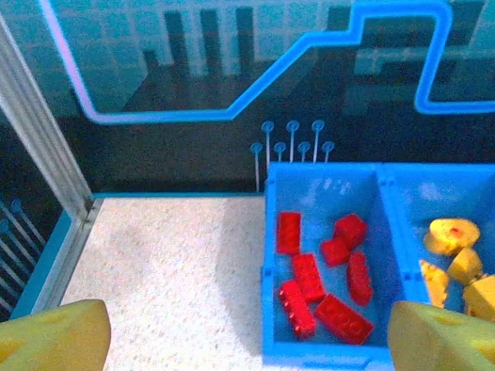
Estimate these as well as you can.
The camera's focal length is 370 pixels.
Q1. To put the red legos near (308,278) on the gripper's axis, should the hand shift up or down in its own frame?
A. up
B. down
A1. B

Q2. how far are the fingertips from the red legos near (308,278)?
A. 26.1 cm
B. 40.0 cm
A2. B

